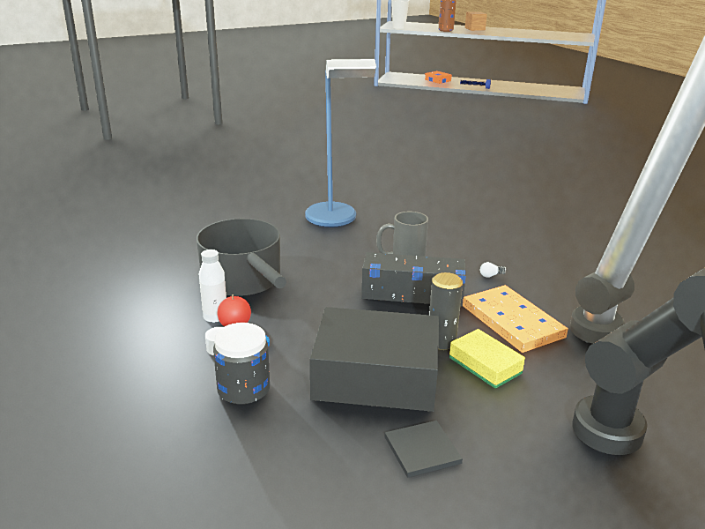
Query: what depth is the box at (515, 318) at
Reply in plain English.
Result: The box at (515, 318) lies at roughly 1.28 m from the camera.
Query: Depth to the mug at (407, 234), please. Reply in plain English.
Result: The distance between the camera and the mug at (407, 234) comes out to 1.43 m.
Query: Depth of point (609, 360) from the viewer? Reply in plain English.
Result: Point (609, 360) sits 0.94 m from the camera.
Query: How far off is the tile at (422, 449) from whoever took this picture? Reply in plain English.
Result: From the lens, the tile at (422, 449) is about 0.99 m away.
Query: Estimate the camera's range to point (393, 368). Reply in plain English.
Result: From where the picture was taken, point (393, 368) is about 1.04 m away.
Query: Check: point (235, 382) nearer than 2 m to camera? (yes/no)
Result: yes
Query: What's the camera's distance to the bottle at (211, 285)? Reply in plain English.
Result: Judging by eye, the bottle at (211, 285) is 1.25 m from the camera.
